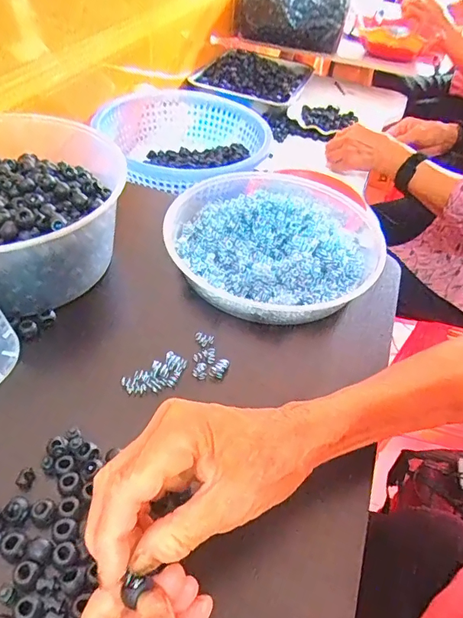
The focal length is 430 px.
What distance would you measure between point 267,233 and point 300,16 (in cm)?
87.5

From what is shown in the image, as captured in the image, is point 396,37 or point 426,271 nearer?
point 426,271

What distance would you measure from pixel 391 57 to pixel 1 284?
3.576 ft

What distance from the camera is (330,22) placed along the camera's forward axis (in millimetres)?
1057

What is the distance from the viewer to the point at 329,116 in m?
0.959

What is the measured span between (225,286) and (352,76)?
951mm

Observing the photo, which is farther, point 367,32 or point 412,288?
point 367,32

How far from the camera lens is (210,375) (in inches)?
14.53

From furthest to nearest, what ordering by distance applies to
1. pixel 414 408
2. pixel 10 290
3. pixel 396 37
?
pixel 396 37
pixel 10 290
pixel 414 408

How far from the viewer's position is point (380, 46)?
41.44 inches

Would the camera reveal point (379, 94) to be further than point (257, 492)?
Yes

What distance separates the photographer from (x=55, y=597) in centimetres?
25.2

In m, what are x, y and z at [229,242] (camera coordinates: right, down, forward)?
(-0.002, -0.072, 0.470)

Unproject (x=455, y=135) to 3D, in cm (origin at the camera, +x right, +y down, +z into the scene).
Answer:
(42.3, -32.6, 82.0)

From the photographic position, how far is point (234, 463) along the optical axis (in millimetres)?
221

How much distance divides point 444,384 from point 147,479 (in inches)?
7.92

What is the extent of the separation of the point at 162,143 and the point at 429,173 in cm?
47.3

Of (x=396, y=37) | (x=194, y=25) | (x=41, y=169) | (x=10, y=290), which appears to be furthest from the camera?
(x=194, y=25)

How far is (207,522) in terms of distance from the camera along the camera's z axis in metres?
0.214

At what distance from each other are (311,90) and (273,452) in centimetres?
108.3

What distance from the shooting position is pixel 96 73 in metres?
0.756

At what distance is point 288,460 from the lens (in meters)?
0.226

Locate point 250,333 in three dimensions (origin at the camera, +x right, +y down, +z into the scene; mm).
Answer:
(19, 24, 418)
